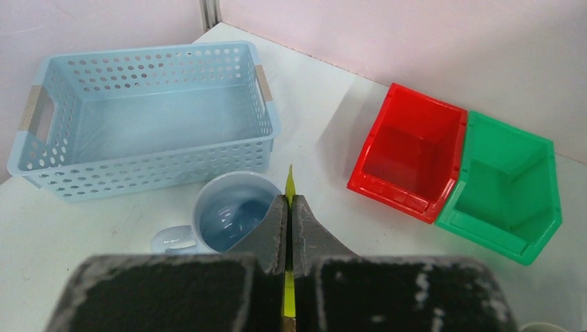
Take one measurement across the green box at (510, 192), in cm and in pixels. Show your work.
True size ~ 12.3 cm
Edge pixels: (460, 173), (560, 211)
Size in pixels = sqrt((560 - 460)**2 + (211 - 173)**2) = 107 px
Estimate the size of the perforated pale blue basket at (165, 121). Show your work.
True size ~ 29.7 cm
Edge pixels: (17, 132), (275, 109)
Size in pixels = sqrt((275 - 17)**2 + (132 - 109)**2) = 259 px
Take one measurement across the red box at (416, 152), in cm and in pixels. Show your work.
True size ~ 12.1 cm
Edge pixels: (369, 132), (459, 172)
Size in pixels = sqrt((459 - 369)**2 + (172 - 132)**2) = 98 px
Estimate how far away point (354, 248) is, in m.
0.383
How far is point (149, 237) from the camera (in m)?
0.364
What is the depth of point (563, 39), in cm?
41.8
